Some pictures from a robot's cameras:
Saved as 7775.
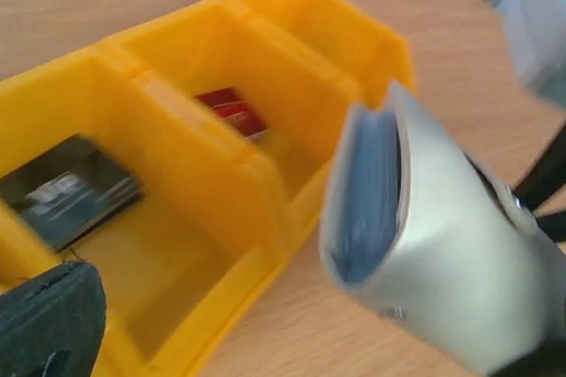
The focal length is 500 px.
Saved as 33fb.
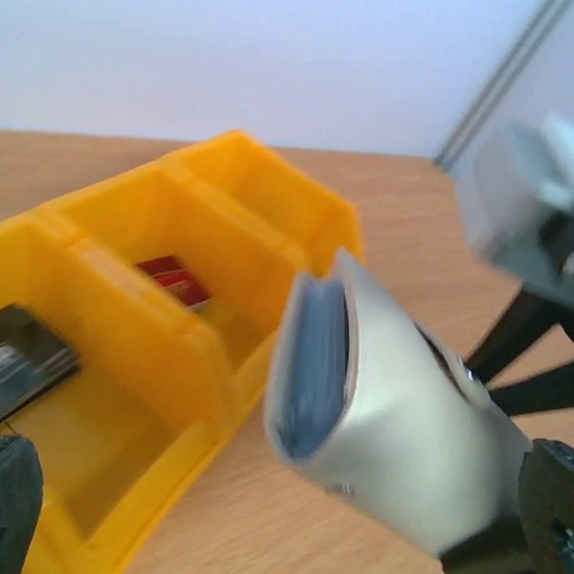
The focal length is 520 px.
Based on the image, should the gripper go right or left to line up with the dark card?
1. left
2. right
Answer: 1. left
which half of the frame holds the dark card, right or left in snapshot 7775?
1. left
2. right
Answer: 1. left
